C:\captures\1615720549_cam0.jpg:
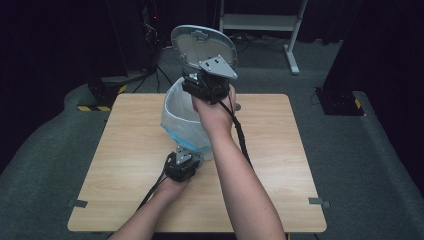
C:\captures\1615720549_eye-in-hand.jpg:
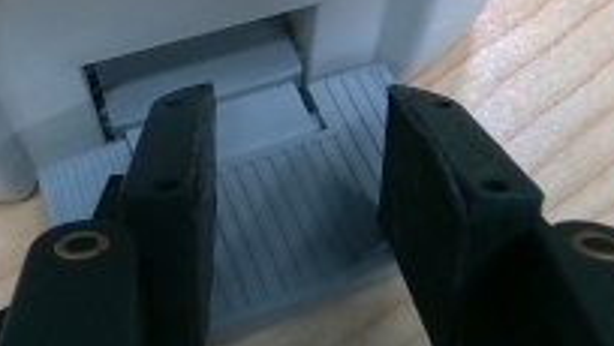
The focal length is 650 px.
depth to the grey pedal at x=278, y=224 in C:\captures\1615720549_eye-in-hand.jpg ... 10.0 cm
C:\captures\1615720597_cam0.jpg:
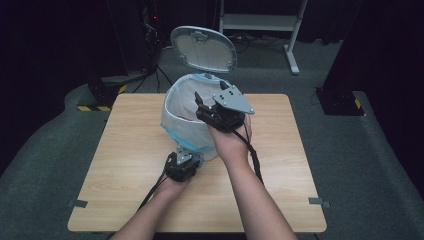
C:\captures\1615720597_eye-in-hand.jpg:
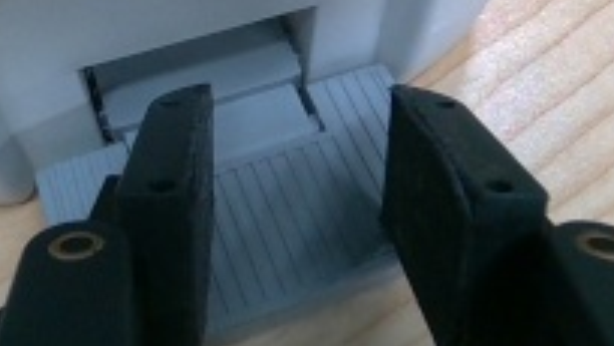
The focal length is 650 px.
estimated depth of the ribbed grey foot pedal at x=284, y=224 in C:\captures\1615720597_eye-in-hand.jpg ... 9.9 cm
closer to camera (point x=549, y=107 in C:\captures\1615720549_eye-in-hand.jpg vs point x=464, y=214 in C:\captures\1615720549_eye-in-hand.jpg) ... point x=464, y=214 in C:\captures\1615720549_eye-in-hand.jpg
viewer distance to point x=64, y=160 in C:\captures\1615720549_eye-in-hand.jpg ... 10.7 cm
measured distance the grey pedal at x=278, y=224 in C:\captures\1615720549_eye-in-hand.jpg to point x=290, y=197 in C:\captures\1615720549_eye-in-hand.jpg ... 0.5 cm
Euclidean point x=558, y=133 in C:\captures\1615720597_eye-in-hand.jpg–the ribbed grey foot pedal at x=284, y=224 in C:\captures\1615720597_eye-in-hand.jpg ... 6.8 cm
